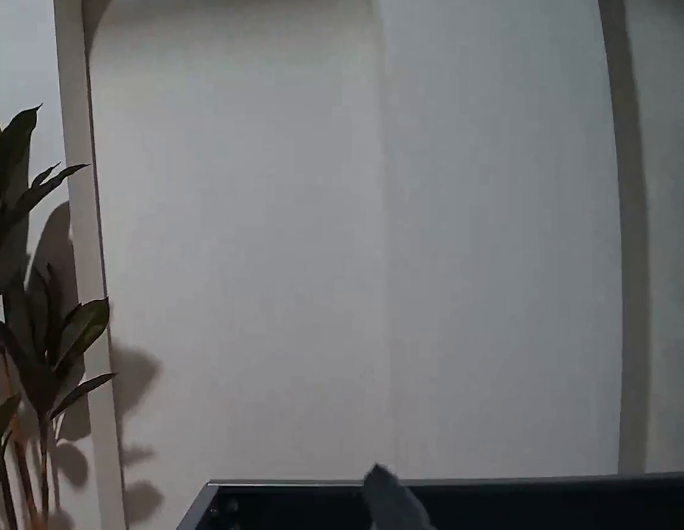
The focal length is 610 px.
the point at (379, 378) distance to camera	1.64 m
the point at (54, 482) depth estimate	1.44 m
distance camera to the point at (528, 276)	1.47 m
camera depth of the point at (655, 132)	1.67 m
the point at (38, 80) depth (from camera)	1.46 m
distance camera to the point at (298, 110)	1.66 m
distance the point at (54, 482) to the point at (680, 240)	1.76 m
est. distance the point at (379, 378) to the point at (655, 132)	0.94 m
